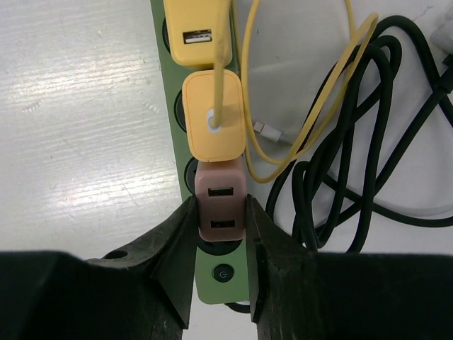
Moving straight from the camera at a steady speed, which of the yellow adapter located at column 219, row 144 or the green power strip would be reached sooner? The yellow adapter
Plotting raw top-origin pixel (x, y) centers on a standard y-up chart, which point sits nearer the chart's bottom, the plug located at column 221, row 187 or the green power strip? The plug
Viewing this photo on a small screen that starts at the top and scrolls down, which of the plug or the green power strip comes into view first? The plug
